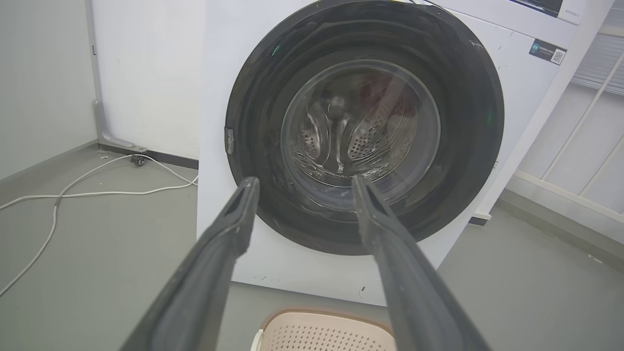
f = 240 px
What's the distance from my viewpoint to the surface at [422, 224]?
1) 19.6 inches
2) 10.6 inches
1) 19.6 inches
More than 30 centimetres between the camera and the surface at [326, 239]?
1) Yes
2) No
1) Yes
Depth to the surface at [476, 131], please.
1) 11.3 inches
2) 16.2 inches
2) 16.2 inches
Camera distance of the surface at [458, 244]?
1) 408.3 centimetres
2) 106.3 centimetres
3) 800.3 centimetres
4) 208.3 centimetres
2) 106.3 centimetres
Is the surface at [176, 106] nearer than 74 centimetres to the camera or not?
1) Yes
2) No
2) No
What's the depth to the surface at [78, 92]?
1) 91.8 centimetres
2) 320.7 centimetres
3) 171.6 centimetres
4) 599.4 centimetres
1) 91.8 centimetres
